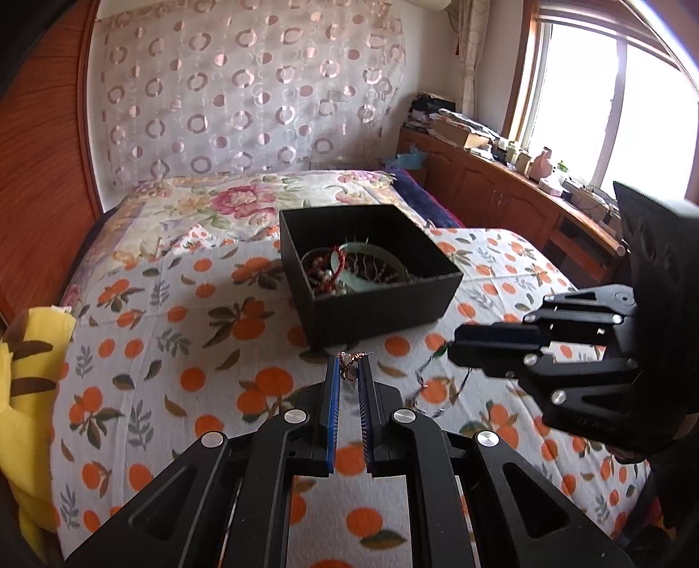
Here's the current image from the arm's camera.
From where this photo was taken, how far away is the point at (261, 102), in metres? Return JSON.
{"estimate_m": 1.433}
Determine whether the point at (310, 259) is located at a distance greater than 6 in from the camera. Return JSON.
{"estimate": true}
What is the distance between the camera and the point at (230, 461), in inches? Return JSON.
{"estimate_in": 2.4}
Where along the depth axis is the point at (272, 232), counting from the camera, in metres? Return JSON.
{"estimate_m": 0.703}
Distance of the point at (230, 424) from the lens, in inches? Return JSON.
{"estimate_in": 5.9}
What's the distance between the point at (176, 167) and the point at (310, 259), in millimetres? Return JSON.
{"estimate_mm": 1939}
